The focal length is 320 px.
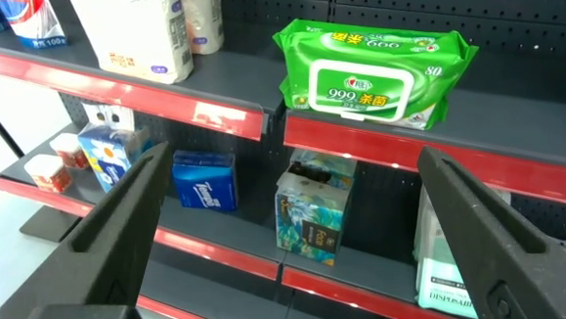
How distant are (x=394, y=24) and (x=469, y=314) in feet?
1.833

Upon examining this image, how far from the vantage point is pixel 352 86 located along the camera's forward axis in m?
0.375

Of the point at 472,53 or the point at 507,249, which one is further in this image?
the point at 472,53

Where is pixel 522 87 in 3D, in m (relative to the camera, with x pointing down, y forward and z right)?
(-0.107, 0.489, 0.356)

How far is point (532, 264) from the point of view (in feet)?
0.248

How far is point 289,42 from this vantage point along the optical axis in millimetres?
370

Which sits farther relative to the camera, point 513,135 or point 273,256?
point 273,256

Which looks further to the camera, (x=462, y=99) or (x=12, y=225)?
(x=12, y=225)

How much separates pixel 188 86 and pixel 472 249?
438 mm

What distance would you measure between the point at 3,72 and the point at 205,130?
0.456m

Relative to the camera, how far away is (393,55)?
0.347 m

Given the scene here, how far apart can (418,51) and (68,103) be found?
1.112m

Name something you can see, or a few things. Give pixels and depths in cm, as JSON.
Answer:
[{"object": "green wipes pack", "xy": [371, 71], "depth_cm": 35.8}]

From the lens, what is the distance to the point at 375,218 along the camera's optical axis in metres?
0.810

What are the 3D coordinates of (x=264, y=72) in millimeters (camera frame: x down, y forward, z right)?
(-135, 506, -29)

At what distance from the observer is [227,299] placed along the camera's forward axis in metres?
1.014

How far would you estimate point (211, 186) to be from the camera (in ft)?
2.443

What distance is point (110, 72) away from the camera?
499 mm
